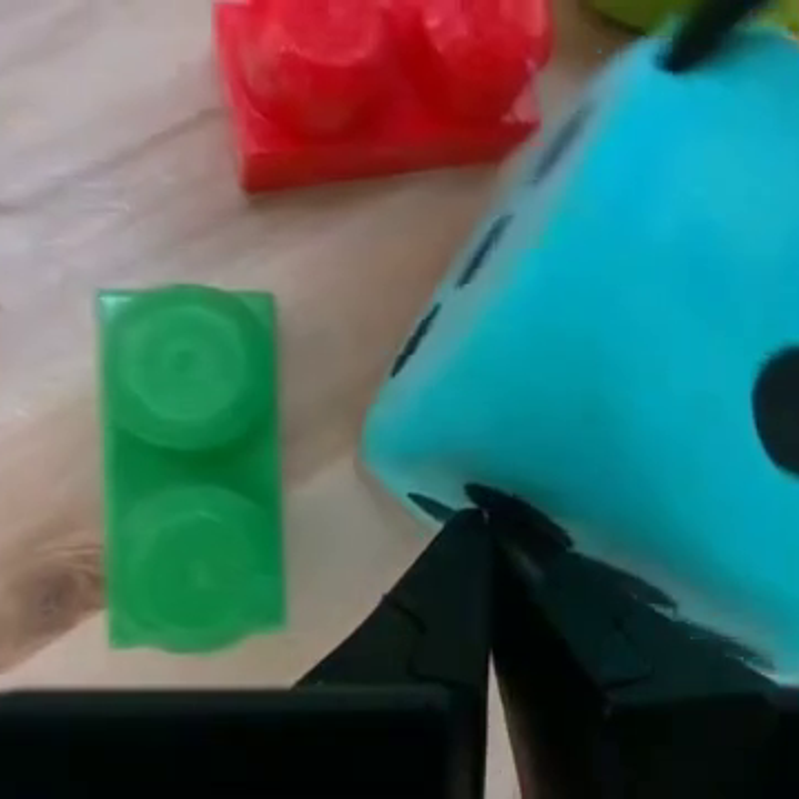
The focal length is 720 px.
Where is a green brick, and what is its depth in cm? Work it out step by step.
Position in the image: (194, 564)
Endpoints: (186, 287), (196, 650)
Apparent size = sqrt((196 - 186)**2 + (650 - 287)**2) = 363 px
Real size ~ 5.7 cm
Distance from the camera = focal length * real size / apparent size = 720 * 5.7 / 363 = 11.3 cm
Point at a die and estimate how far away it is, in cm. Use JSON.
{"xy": [713, 362], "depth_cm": 9.8}
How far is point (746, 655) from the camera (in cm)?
11.3
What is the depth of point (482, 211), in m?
0.169
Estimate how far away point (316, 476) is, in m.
0.154
